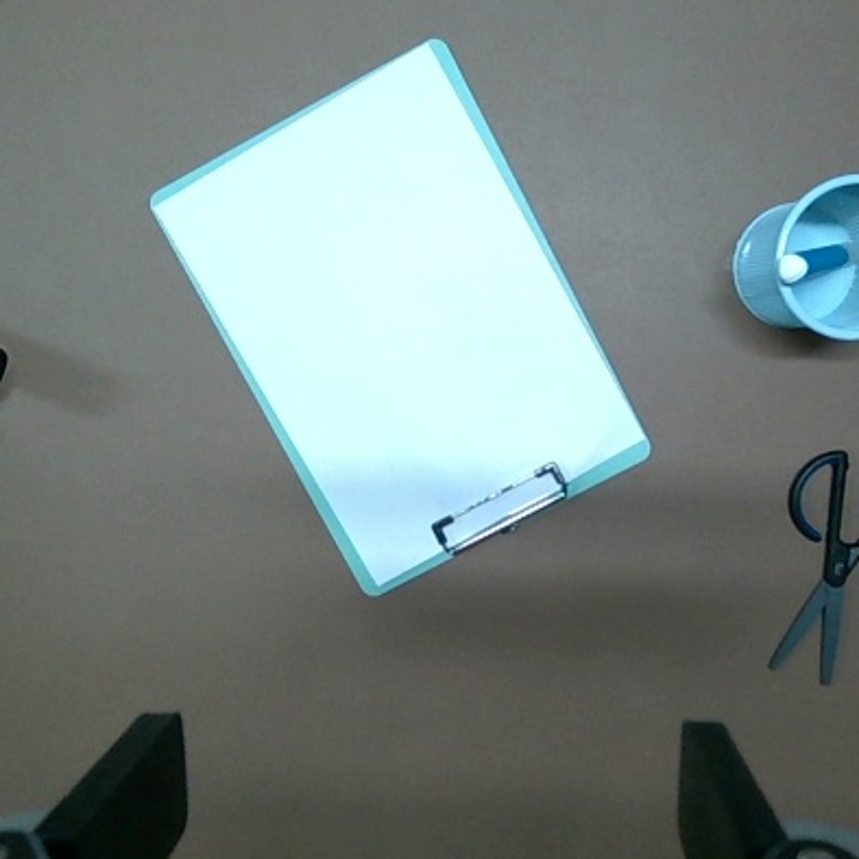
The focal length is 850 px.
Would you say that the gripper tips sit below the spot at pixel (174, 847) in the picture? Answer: No.
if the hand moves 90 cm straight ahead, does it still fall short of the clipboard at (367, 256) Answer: No.
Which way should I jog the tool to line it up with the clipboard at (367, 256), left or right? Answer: Left.
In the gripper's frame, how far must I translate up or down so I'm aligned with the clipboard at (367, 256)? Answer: 13.0 cm up.
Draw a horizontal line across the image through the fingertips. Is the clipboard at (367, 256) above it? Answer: Yes.
